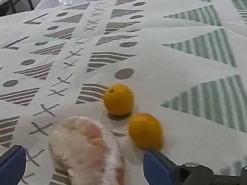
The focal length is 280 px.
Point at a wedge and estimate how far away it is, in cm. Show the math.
Pixel: (94, 170)
Edge pixels: (68, 177), (122, 157)
Span in pixels = sqrt((122 - 68)**2 + (177 - 157)**2) = 58 px
True span ~ 3.8 cm
Distance = focal length * true span / span in pixels = 280 * 3.8 / 58 = 18.3 cm
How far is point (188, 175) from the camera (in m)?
0.089
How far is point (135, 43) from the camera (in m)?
0.296
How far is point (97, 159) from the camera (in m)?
0.175
